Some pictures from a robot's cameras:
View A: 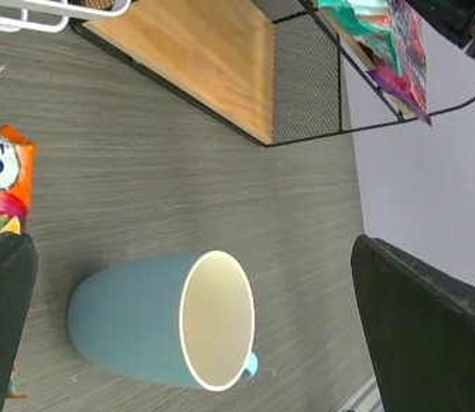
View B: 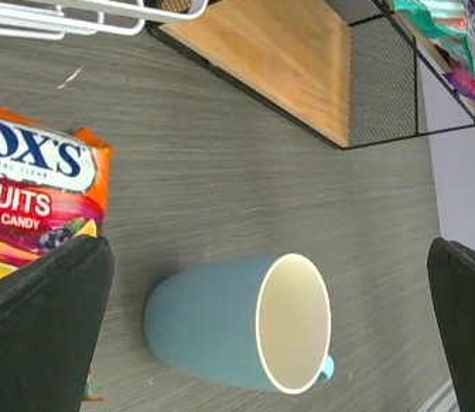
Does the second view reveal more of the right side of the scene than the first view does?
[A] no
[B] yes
A
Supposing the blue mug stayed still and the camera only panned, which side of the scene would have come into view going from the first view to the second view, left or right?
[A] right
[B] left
B
